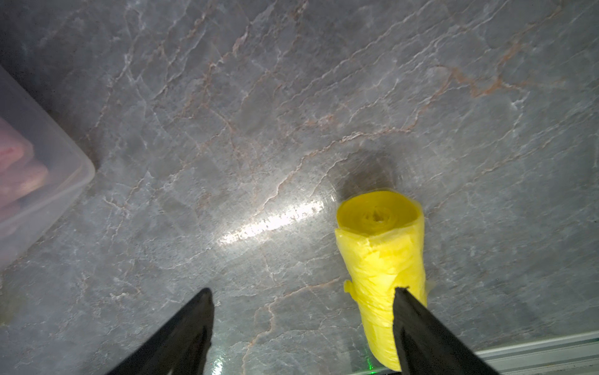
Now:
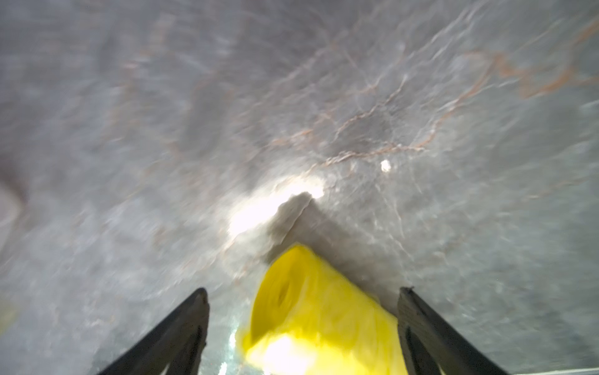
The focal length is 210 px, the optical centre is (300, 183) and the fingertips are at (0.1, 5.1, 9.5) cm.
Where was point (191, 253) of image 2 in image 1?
[227, 218]
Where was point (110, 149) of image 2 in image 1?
[180, 126]
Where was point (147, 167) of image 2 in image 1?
[206, 141]
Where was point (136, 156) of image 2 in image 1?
[200, 131]
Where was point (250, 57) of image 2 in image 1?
[296, 63]
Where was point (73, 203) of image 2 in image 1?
[137, 171]
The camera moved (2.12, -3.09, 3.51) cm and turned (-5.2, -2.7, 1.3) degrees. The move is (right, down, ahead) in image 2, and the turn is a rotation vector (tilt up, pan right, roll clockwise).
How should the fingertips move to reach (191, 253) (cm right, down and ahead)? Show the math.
Match in image 1: (227, 218)
Lens distortion: small
With the camera's turn undone = (227, 218) rotated by (5.2, 2.7, -1.3) degrees = (239, 200)
Parallax in y = 200 − 253 = -53 px
Pixels from centre = 200 − 183 = 17 px
Depth = (focal length × move down − pixels from centre × move ahead) / parallax = (210 × (-3.09) − 17 × 3.51) / (-53) = (-648.9 − 59.67) / (-53) = -708.57 / (-53) = 13.4 cm
Right of the camera ≈ -7.0 cm
Down from the camera ≈ 4.2 cm
Offset = (right, down, depth) − fingertips = (-7.0, 4.2, 13.4) − (0.1, 5.1, 9.5) = (-7.1, -0.9, 3.9) cm
If I closed now, would that point be between the fingertips? no
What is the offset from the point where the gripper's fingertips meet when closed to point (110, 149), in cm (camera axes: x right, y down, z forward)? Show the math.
Match in image 1: (180, 126)
Lens distortion: small
With the camera's turn undone = (180, 126) rotated by (5.2, 2.7, -1.3) degrees = (188, 109)
Parallax in x = 188 − 110 = 78 px
Pixels from centre = 188 − 300 = -112 px
Depth = (focal length × move right − pixels from centre × move ahead) / parallax = (210 × 2.12 − (-112) × 3.51) / 78 = (445.2 − (-393.12)) / 78 = 838.32 / 78 = 10.7 cm
Right of the camera = (x − centre x) × depth / focal length = (110 − 300) × 10.7 / 210 = -9.7 cm
Down from the camera = (y − centre y) × depth / focal length = (149 − 183) × 10.7 / 210 = -1.7 cm
Offset = (right, down, depth) − fingertips = (-9.7, -1.7, 10.7) − (0.1, 5.1, 9.5) = (-9.8, -6.8, 1.2) cm
If I closed now, would that point be between the fingertips? no
